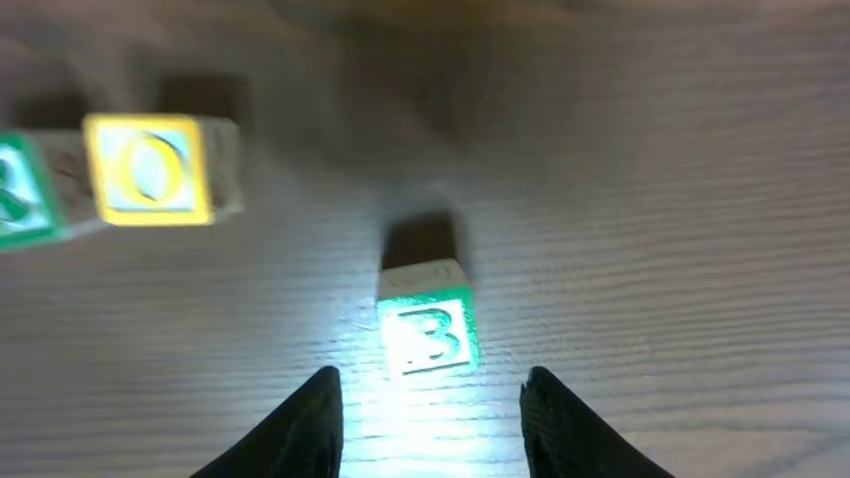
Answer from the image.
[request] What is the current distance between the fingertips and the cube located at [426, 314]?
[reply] Something like 3.5 centimetres.
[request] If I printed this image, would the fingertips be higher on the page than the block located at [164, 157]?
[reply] No.
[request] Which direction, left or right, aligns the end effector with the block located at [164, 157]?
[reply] Left, I think.
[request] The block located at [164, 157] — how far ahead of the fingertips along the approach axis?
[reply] Roughly 4.1 centimetres ahead of the tips.
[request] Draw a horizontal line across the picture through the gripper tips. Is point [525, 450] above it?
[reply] No.
